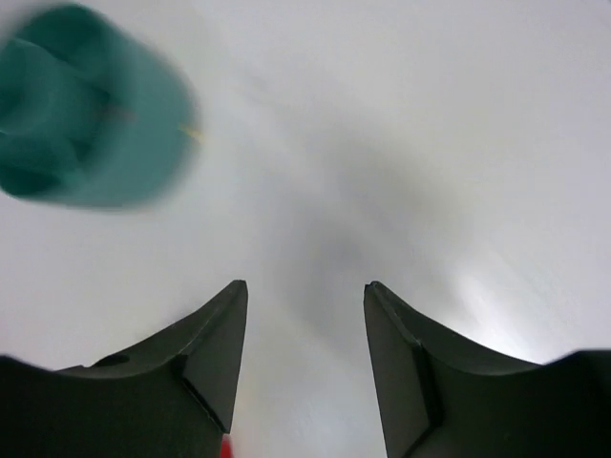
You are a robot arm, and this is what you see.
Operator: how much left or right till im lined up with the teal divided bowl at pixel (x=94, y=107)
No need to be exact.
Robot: Left: 0.14 m
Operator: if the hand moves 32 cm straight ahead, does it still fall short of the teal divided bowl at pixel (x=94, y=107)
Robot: No
